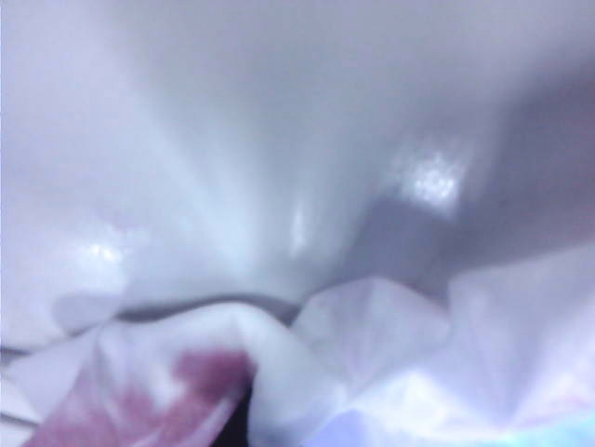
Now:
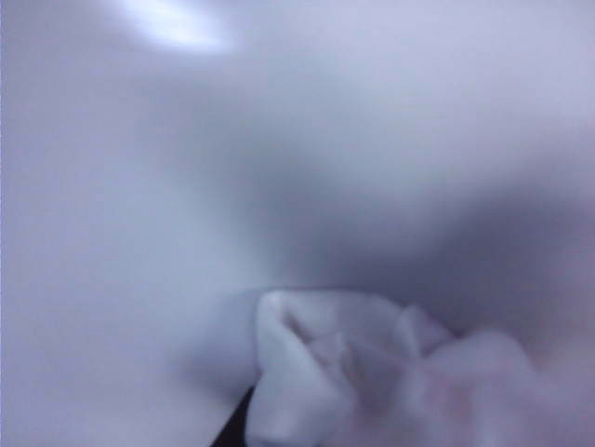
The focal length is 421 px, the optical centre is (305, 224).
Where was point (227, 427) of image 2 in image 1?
on the gripper
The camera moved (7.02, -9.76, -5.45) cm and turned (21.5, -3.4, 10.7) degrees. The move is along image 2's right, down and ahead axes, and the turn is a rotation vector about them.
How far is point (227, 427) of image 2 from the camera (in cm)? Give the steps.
In image 1: it moves with the camera, so can't triangulate
Estimated depth: about 7.8 cm
